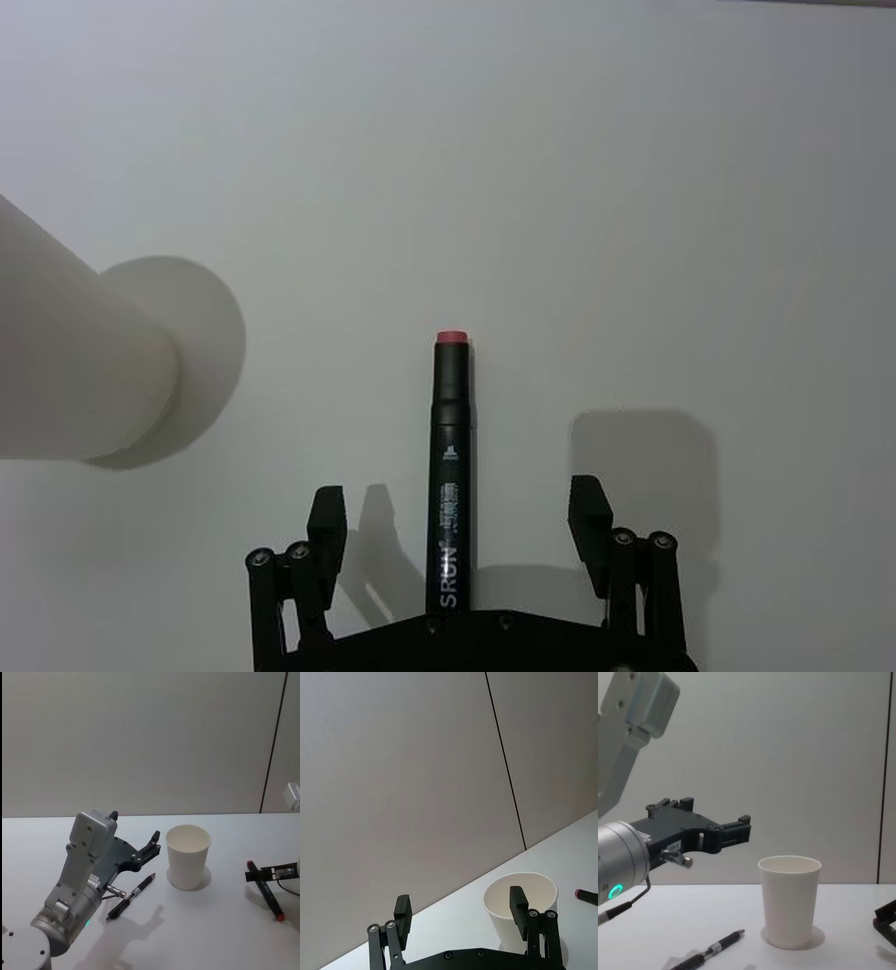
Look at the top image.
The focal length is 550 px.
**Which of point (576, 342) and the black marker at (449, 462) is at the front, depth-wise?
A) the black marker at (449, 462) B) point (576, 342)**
A

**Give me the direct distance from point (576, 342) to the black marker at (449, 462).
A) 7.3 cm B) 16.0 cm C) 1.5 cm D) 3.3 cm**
A

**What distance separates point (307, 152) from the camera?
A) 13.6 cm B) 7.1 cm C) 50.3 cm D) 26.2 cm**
D

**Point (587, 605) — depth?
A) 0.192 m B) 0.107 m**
A

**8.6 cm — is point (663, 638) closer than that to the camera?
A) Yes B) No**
B

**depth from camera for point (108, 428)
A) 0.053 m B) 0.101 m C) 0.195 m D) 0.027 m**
C

